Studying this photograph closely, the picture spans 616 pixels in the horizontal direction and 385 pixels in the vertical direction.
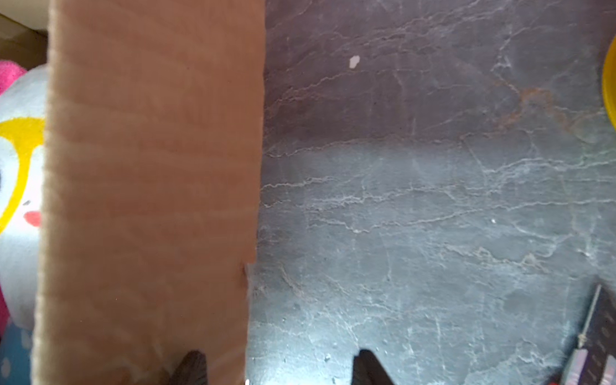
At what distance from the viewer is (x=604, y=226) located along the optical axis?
21.1 centimetres

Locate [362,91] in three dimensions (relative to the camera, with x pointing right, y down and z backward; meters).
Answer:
(0.030, -0.055, -0.217)

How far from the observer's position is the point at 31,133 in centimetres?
13.6

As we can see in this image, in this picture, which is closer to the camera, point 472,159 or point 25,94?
point 25,94

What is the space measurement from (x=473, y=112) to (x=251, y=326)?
0.561ft

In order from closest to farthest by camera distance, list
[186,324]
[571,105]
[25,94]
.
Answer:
[186,324]
[25,94]
[571,105]

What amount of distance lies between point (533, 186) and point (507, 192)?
1.3 cm

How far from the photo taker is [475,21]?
0.211 meters

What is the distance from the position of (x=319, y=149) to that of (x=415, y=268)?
8.2 cm

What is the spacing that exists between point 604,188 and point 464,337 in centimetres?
10.3

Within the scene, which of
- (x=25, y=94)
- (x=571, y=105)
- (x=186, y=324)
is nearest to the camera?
(x=186, y=324)

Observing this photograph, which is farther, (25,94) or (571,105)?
(571,105)

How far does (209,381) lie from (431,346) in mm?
153

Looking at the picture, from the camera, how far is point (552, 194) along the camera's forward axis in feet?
0.695

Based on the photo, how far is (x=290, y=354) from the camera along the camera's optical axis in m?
0.225

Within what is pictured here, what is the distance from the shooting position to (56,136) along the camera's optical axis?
59 millimetres

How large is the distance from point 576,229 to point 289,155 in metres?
0.156

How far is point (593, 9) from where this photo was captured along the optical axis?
0.678 ft

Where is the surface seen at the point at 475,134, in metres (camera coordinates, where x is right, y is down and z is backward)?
(0.091, -0.031, -0.214)

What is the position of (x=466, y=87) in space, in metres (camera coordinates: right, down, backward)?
(0.086, -0.055, -0.213)

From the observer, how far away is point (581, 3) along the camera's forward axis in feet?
0.679

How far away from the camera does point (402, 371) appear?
22.1cm

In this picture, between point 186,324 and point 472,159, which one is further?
point 472,159
